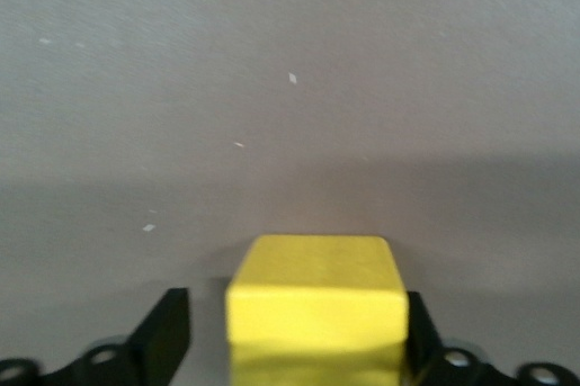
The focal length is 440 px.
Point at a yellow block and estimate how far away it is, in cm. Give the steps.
Pixel: (317, 305)
Endpoints: (228, 326), (406, 326)
Apparent size = 406 − 228 = 178 px
Actual size ≈ 4.9 cm
Depth = focal length × actual size ÷ apparent size = 440 × 4.9 ÷ 178 = 12.1 cm
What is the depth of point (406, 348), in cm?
12.7
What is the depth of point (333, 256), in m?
0.144
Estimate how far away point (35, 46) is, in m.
0.156
